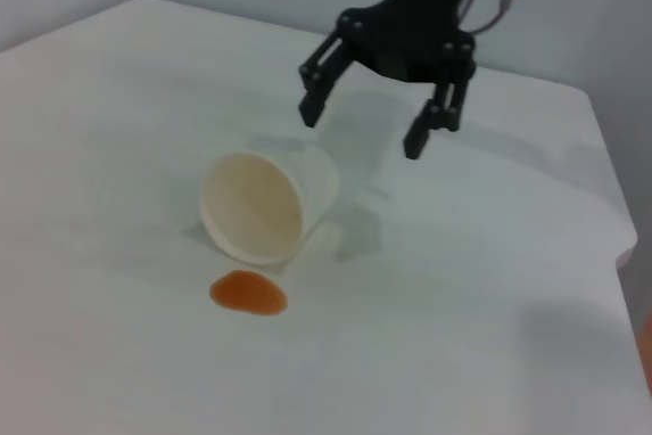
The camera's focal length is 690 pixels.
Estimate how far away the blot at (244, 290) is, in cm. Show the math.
Actual size ≈ 4.5 cm
Edges: (211, 284), (287, 299)
Apparent size = sqrt((287 - 211)^2 + (299 - 284)^2) = 77 px
Depth = focal length * actual size / apparent size = 690 * 4.5 / 77 = 40.3 cm
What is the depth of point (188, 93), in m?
0.654
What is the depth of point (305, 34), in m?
0.883
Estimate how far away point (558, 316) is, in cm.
43.0
